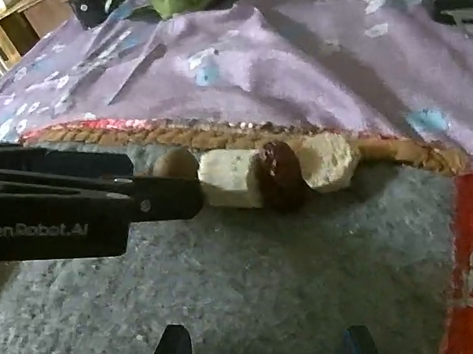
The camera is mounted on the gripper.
1. Sweeping sideways from the photo's centre, which direction gets you to the white chunk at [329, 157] before you hit the edge, right or left?
right
2. If the image were flipped top to bottom before planning, on which side, left or right, would the white chunk appear?
right
